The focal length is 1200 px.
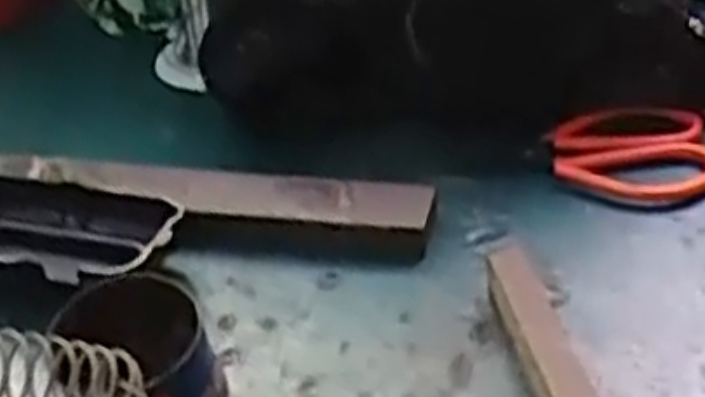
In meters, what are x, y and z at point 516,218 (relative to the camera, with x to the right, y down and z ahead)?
(0.070, 0.009, 0.510)

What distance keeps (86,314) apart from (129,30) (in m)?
0.26

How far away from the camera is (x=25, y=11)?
666mm

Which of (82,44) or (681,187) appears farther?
(82,44)

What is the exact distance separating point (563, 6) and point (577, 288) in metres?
0.13

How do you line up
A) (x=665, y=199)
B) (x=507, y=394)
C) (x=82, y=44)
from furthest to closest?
(x=82, y=44)
(x=665, y=199)
(x=507, y=394)

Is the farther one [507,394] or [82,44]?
[82,44]

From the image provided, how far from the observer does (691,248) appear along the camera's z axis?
48.6cm

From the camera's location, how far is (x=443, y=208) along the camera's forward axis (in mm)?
518

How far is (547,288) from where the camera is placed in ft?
1.54

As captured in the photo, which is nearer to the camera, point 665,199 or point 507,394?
point 507,394

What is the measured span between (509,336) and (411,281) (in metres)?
0.06

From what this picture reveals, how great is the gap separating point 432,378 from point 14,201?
20.4cm

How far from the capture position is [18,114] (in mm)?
646

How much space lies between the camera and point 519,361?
0.44 m

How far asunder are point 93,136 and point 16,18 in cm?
8.8

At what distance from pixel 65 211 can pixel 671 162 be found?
0.865ft

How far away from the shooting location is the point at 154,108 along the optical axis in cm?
62.3

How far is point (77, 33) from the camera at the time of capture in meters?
0.67

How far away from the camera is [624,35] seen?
528 millimetres

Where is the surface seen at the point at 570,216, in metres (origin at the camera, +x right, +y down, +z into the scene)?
(0.094, 0.008, 0.510)

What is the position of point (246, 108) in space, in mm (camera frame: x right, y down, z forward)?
(-50, -42, 576)

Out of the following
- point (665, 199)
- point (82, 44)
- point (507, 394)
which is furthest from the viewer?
point (82, 44)
